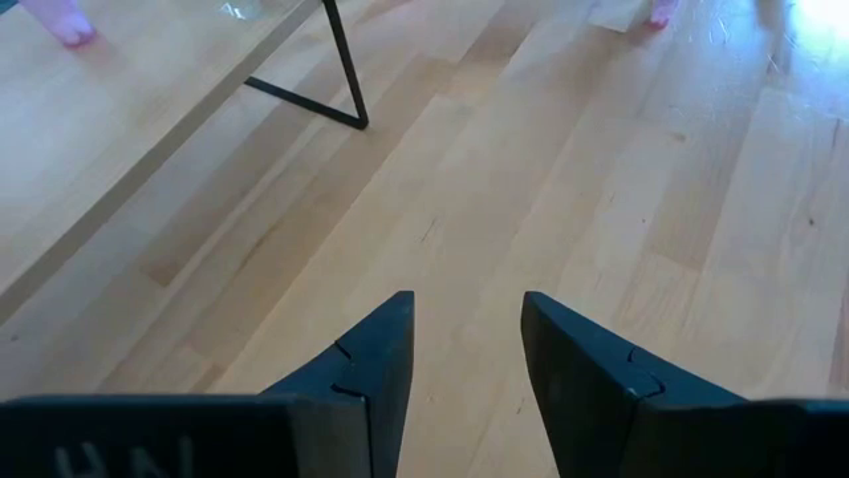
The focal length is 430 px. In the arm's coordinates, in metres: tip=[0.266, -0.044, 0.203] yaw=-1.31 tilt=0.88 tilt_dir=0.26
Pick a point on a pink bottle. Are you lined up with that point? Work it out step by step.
Pink bottle: pixel (69, 28)
Going straight down, the gripper lands at: (447, 430)
Offset right in the image: about -0.242 m
Offset up in the image: about 0.222 m
Image right, in the arm's axes = (cos(yaw), sin(yaw)) = (cos(-1.31), sin(-1.31)) = (0.258, -0.966)
Image up, in the arm's axes = (-sin(yaw), cos(yaw)) = (0.966, 0.258)
Move = offset right * image right + offset up * image up = -0.242 * (0.258, -0.966) + 0.222 * (0.966, 0.258) = (0.152, 0.291) m
Target = tip + move = (0.266, -0.044) + (0.152, 0.291) = (0.418, 0.247) m
Length of the move = sqrt(0.152^2 + 0.291^2) = 0.328 m
Lined up (within 0.02 m)? 0.328 >= 0.02, so no
